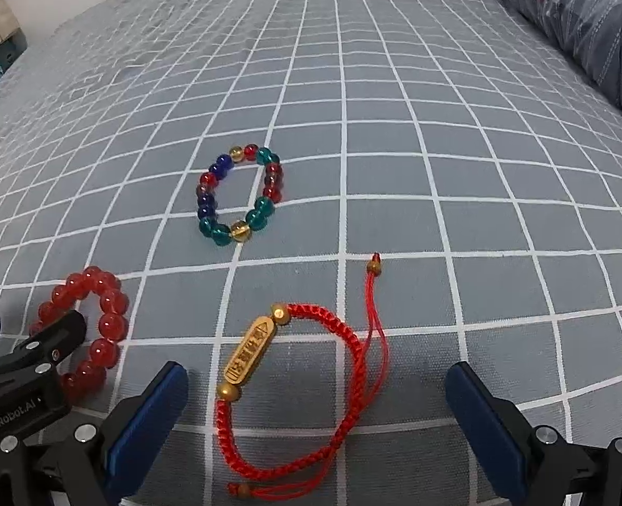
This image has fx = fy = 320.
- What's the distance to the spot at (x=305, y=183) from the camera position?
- 173mm
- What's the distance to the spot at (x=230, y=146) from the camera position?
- 200mm
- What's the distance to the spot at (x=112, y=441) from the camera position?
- 58mm
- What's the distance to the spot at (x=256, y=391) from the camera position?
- 111mm
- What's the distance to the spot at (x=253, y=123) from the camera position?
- 215mm
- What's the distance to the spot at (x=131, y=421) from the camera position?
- 68mm
